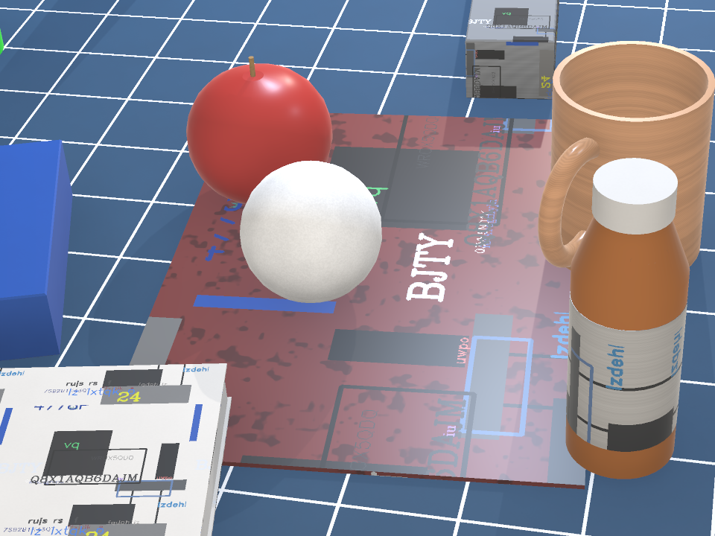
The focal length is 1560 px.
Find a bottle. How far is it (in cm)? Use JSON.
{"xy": [626, 324], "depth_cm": 57.2}
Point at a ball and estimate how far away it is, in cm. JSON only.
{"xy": [310, 231], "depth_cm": 67.9}
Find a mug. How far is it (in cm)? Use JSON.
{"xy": [608, 138], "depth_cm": 67.5}
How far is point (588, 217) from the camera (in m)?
0.70
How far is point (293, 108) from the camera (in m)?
0.75
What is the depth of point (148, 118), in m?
0.87
